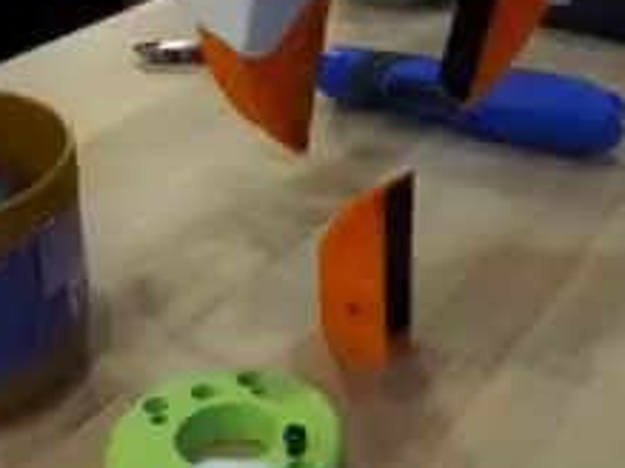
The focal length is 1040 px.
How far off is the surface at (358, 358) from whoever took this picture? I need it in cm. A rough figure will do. 47 centimetres
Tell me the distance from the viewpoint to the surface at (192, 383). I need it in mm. 426 millimetres
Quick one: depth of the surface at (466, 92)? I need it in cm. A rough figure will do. 43 centimetres
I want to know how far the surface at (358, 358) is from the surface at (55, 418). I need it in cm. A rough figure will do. 13 centimetres
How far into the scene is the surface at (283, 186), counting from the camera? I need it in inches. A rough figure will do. 24 inches
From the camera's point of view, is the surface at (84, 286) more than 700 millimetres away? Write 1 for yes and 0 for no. 0
